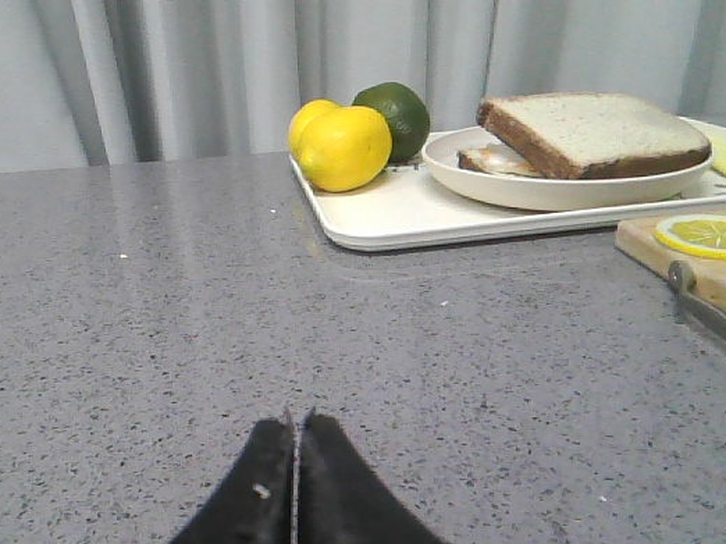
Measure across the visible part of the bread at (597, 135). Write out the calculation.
Actual size: about 14.1 cm
Opposite edges: (495, 135), (704, 135)
Size in the image = 704 - 495 = 209 px
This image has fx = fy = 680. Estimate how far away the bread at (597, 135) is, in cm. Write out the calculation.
Distance = focal length * actual size / size in the image = 680 * 14.1 / 209 = 45.9 cm
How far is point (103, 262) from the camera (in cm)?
43.7
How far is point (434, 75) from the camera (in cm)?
69.6
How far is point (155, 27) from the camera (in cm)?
65.2
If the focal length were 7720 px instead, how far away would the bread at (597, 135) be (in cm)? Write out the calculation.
Distance = focal length * actual size / size in the image = 7720 * 14.1 / 209 = 520.8 cm
